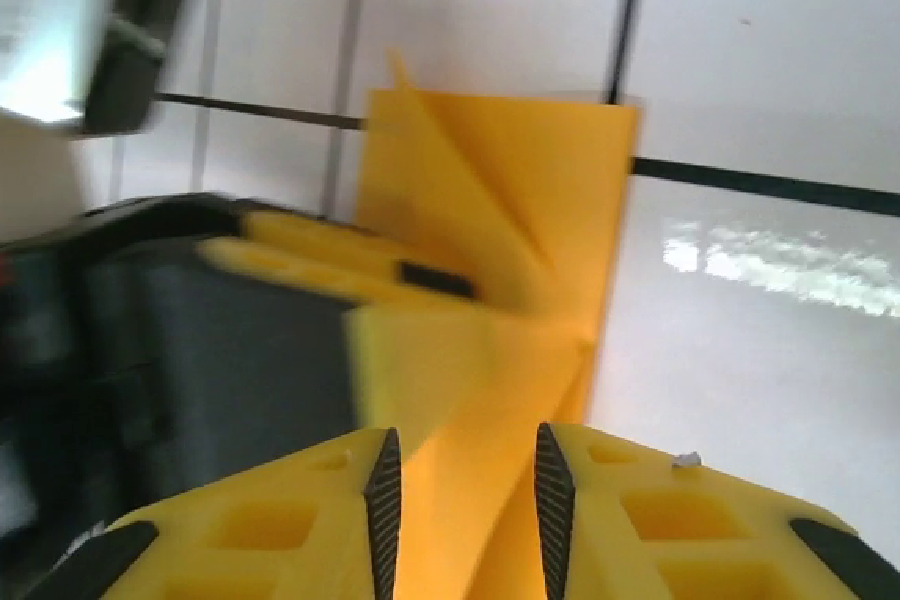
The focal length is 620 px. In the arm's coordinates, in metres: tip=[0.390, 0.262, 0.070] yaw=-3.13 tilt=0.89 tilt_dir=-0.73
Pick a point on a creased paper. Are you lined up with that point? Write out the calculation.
Creased paper: at (503, 192)
Going straight down, the gripper lands at: (641, 402)
Error right in the picture ~ -0.033 m
Error up in the picture ~ 0.049 m
Picture right, in the arm's axes = (cos(yaw), sin(yaw)) = (cos(-3.13), sin(-3.13)) = (-1.000, -0.012)
Picture up, in the arm's axes = (-sin(yaw), cos(yaw)) = (0.012, -1.000)
Move = error right * picture right + error up * picture up = -0.033 * (-1.000, -0.012) + 0.049 * (0.012, -1.000) = (0.034, -0.049) m
Target = tip + move = (0.390, 0.262) + (0.034, -0.049) = (0.424, 0.213) m
Distance to move = sqrt(0.034**2 + (-0.049)**2) = 0.060 m
Lined up (within 0.02 m)? 0.060 >= 0.02, so no
